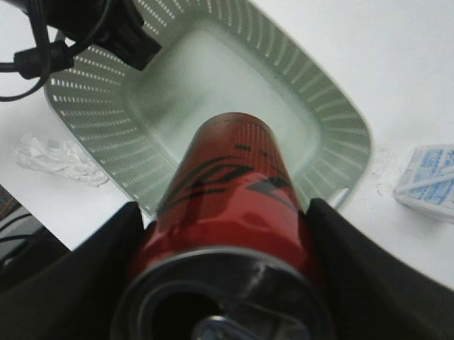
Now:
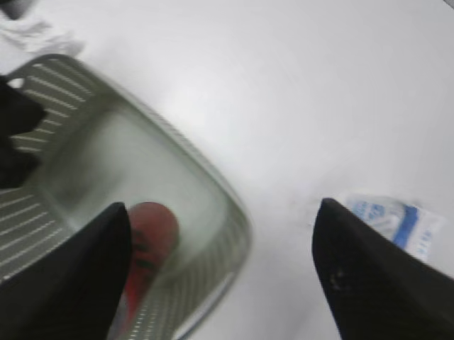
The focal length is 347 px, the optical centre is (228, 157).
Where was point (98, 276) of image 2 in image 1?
on the gripper
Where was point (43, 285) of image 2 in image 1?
on the gripper
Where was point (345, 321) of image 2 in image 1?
on the gripper
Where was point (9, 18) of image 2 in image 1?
out of view
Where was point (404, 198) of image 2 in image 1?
out of view
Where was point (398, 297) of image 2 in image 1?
on the gripper
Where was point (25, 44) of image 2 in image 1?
out of view
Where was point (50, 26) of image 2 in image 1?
out of view
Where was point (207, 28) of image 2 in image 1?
out of view
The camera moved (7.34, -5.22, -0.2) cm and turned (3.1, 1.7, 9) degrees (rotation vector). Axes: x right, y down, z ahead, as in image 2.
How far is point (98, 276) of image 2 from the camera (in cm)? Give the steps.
In image 1: it moves with the camera, so can't triangulate
Depth ≈ 9.1 cm
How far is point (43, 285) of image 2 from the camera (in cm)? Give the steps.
In image 1: it moves with the camera, so can't triangulate
Depth ≈ 7.2 cm
